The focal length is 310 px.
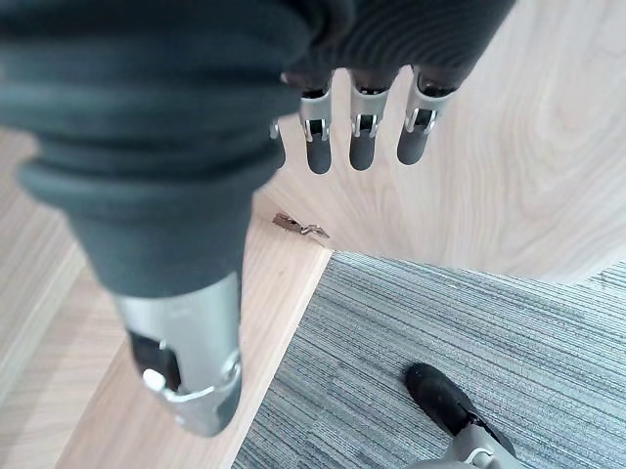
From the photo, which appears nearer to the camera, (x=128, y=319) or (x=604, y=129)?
(x=128, y=319)

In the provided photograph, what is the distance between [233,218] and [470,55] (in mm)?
65

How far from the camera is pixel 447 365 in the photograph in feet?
1.881

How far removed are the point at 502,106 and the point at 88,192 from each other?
20.2cm

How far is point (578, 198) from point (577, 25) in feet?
0.506

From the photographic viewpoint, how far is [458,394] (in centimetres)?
51.7

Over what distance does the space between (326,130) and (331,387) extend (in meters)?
0.576

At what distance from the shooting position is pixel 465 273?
24.44 inches

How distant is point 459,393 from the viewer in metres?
0.522

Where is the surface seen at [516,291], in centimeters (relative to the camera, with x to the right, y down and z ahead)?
(40.8, 7.8, 58.3)

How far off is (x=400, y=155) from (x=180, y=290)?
0.147 meters

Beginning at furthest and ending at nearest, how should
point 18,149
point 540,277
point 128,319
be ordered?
point 540,277 → point 18,149 → point 128,319

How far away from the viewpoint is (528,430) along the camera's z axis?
506 millimetres

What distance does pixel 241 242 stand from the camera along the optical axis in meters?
0.062

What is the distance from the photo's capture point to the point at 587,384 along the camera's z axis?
0.504m

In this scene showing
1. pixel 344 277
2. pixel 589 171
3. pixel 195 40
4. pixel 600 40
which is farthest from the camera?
pixel 344 277

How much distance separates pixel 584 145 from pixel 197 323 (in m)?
0.228

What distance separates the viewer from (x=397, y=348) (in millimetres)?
610

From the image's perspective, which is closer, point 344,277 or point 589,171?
point 589,171

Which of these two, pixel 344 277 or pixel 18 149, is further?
pixel 344 277

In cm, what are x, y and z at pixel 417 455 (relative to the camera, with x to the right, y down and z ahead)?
(20.4, 35.6, 53.8)

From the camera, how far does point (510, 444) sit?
1.658ft

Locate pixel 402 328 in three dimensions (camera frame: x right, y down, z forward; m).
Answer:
(0.207, 0.158, 0.620)
